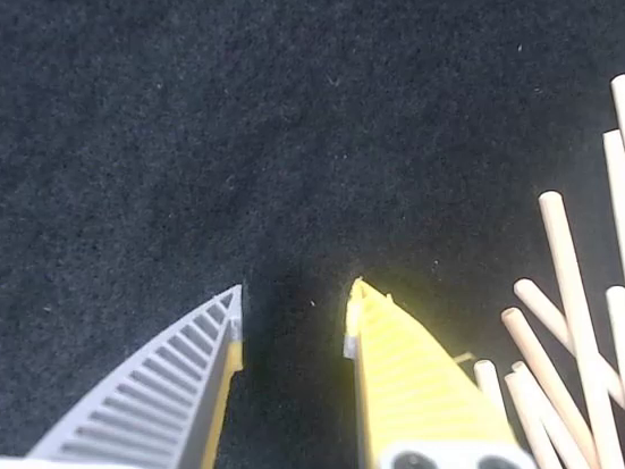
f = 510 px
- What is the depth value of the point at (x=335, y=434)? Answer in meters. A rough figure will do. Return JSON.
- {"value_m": 0.14}
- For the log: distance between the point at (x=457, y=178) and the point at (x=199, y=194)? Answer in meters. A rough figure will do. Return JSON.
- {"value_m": 0.07}
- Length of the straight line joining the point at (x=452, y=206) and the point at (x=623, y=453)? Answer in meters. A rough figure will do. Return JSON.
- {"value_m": 0.08}
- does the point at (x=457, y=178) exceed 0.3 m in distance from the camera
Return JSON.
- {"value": false}
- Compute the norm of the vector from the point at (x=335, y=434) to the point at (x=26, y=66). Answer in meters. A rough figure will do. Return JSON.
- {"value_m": 0.13}
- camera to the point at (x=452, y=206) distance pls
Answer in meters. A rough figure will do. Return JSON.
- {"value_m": 0.15}
